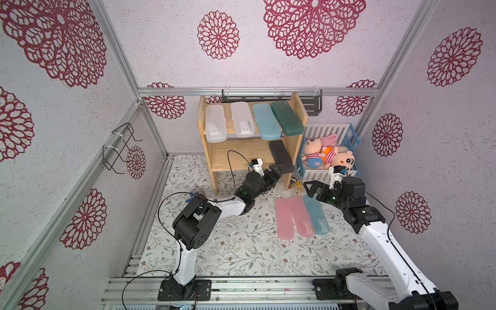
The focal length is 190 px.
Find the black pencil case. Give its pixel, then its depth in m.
(284, 163), 0.837 m
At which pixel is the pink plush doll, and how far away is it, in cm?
(314, 154), 105.4 cm
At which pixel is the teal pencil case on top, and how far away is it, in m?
(269, 129), 0.703 m
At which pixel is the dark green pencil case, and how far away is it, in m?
(291, 125), 0.713 m
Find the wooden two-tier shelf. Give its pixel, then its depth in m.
(296, 102), 0.773 m
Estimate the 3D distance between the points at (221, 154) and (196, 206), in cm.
44.4
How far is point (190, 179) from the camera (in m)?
1.115
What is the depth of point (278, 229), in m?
0.916
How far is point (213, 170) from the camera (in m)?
0.886
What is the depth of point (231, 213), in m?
0.656
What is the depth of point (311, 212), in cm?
96.4
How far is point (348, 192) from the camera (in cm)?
60.3
